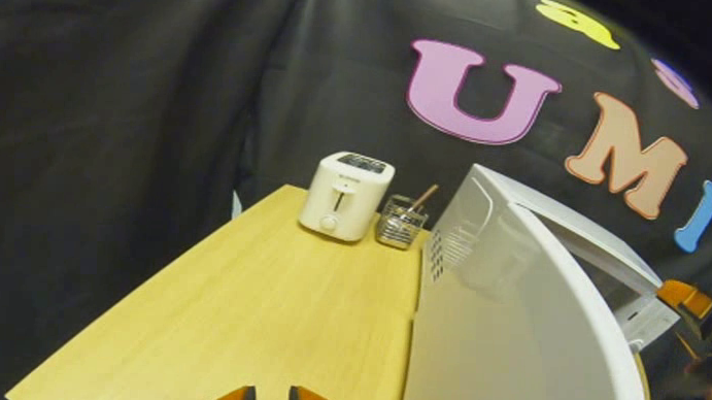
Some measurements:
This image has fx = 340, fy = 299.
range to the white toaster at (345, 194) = 0.55 m
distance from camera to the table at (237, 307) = 0.35 m
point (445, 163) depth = 0.71 m
